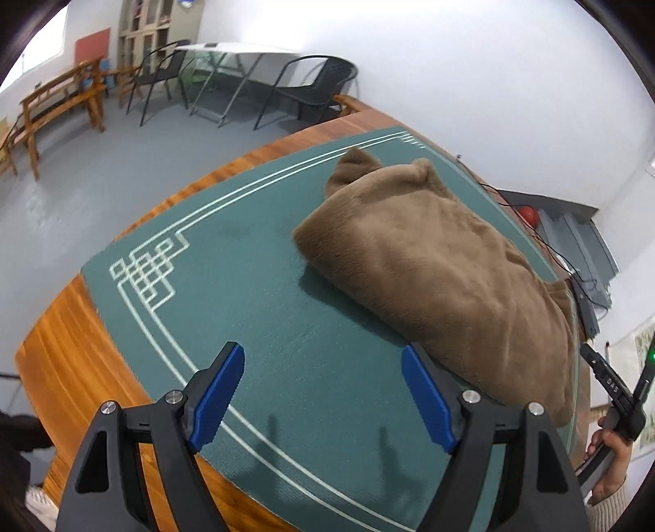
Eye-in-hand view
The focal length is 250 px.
The distance from the camera to point (343, 286) is 0.222m.
The estimated depth of the brown fleece garment seen at (442, 278) from the camera is 0.227m.
Seen from the camera, the green mat seen at (246, 287) lies further off than point (303, 483) by about 0.078m.
